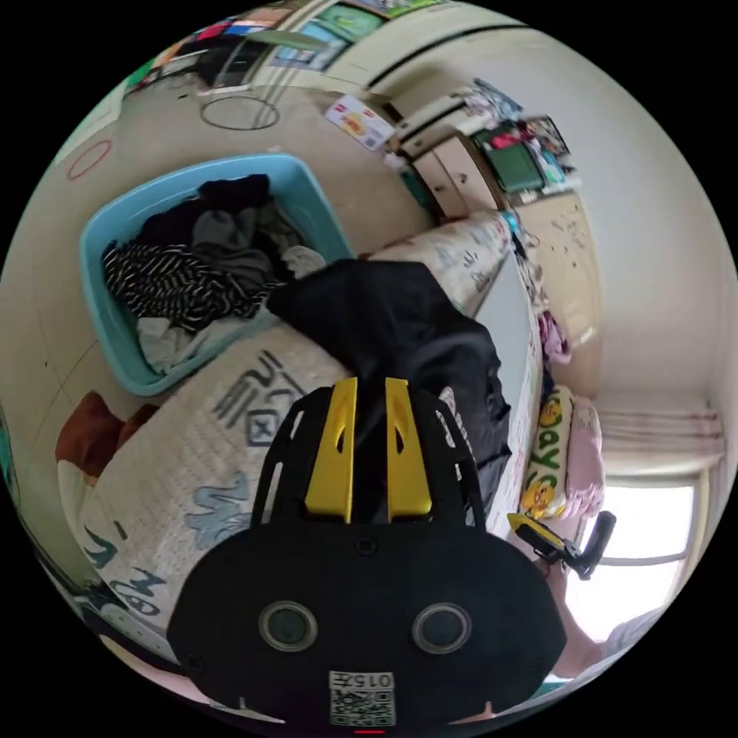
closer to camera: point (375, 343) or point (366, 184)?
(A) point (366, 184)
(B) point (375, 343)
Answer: (B)
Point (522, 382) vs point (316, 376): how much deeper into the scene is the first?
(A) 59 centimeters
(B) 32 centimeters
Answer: (A)
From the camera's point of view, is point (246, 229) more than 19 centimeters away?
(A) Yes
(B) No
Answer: (A)
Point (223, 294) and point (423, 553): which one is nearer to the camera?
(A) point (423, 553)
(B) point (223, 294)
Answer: (A)
